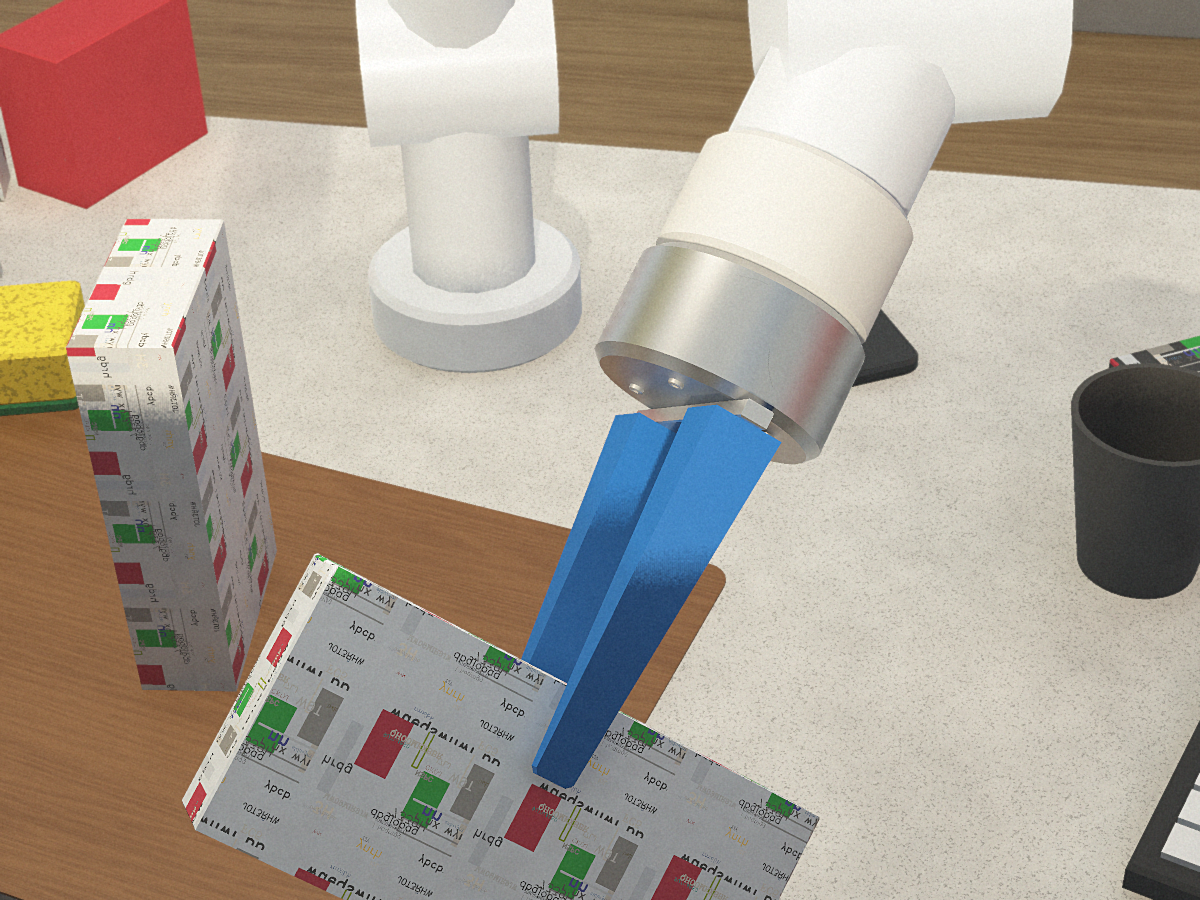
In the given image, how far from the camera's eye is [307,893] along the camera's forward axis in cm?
75.6

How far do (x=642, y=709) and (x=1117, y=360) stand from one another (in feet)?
0.944

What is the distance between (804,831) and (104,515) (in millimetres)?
312

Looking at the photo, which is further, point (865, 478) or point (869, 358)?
point (869, 358)

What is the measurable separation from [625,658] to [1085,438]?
310 mm

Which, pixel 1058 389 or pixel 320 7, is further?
pixel 320 7

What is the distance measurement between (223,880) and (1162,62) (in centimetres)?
287.7

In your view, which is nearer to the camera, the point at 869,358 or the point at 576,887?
the point at 576,887

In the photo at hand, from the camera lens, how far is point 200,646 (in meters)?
0.828

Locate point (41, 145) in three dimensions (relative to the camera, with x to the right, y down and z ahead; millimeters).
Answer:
(-313, -171, 1156)

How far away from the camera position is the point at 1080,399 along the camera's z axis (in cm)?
85.9

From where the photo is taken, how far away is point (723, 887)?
2.049ft

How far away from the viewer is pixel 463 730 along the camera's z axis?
23.53 inches

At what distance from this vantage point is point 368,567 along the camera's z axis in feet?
2.967

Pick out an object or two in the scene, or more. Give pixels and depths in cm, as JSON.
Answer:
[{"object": "cup", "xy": [1133, 494], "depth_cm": 83.4}]

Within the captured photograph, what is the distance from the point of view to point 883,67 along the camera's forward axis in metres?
0.634

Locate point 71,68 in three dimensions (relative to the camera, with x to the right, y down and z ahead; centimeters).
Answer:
(-28.7, -20.7, 112.1)

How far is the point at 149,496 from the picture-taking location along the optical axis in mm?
783
